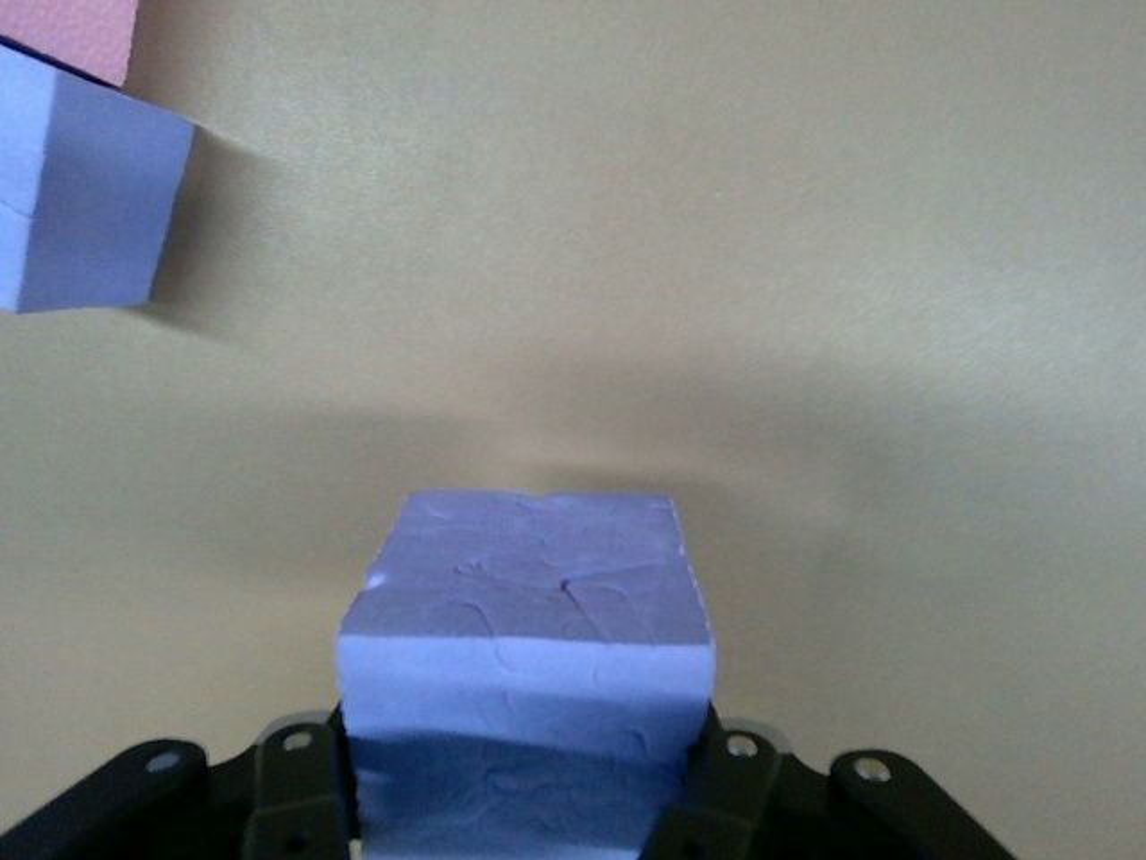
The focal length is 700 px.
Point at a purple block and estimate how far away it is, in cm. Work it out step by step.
Location: (527, 662)
Opposite edges: (339, 674), (713, 674)
Size in pixels = 713 - 339 = 374 px
Real size ~ 6.0 cm
Distance = focal length * real size / size in pixels = 700 * 6.0 / 374 = 11.2 cm
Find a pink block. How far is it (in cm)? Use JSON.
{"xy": [85, 34], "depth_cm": 20.4}
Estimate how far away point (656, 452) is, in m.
0.248
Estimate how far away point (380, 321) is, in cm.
23.6
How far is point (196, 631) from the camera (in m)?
0.259
